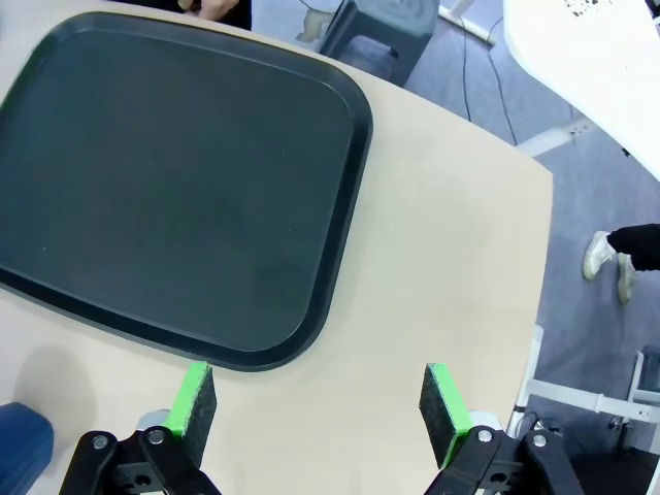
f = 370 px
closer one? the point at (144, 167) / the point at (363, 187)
point at (144, 167)
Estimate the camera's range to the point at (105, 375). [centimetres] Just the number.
24.8
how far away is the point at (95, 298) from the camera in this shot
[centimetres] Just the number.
24.9
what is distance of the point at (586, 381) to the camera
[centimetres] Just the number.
143.1
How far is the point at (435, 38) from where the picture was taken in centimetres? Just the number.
137.2
